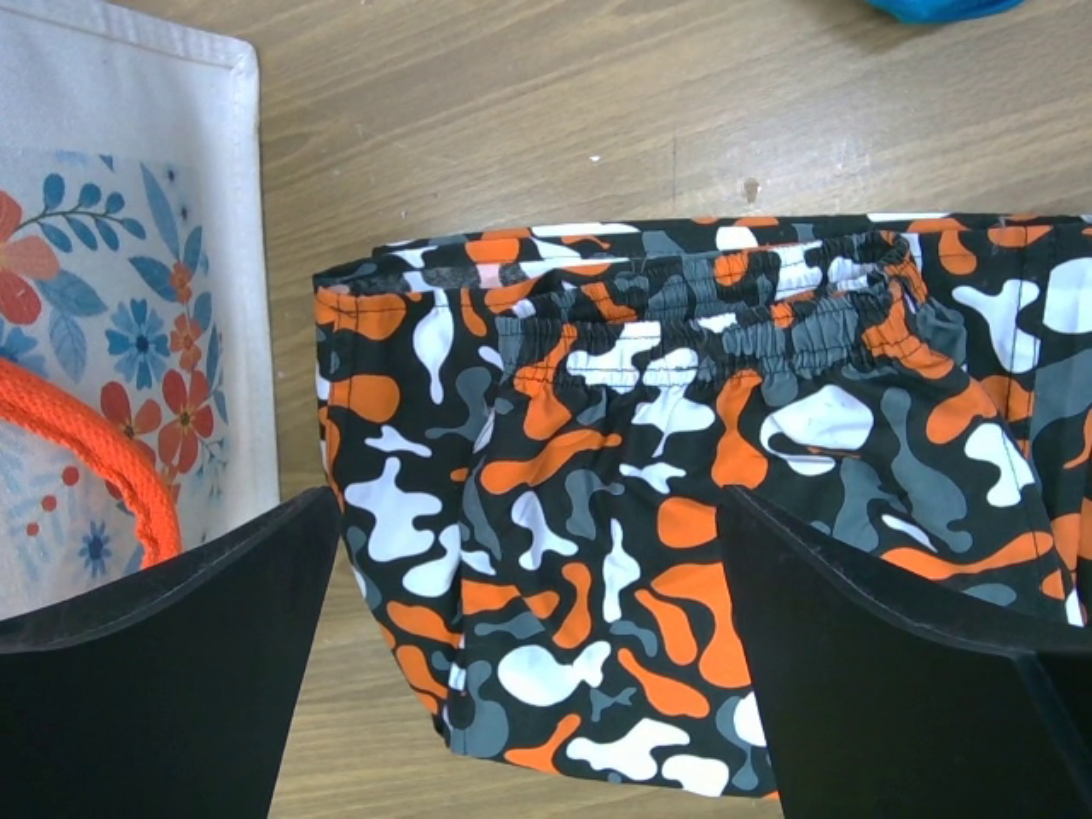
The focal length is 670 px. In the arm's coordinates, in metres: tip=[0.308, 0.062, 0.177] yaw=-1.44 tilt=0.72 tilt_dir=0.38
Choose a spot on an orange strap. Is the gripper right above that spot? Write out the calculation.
Orange strap: at (36, 405)
Spot straight below the gripper: (603, 404)
Offset right in the image ≈ -0.155 m
Offset up in the image ≈ 0.014 m
Image right, in the arm's axes = (cos(yaw), sin(yaw)) = (cos(-1.44), sin(-1.44)) = (0.130, -0.991)
Image up, in the arm's axes = (-sin(yaw), cos(yaw)) = (0.991, 0.130)
Move = offset right × image right + offset up × image up = -0.155 × (0.130, -0.991) + 0.014 × (0.991, 0.130) = (-0.006, 0.155) m
Goal = tip + move = (0.308, 0.062) + (-0.006, 0.155) = (0.302, 0.217) m
Distance to move = √((-0.006)² + 0.155²) = 0.155 m
Lined up (within 0.02 m)? 0.155 ≥ 0.02, so no
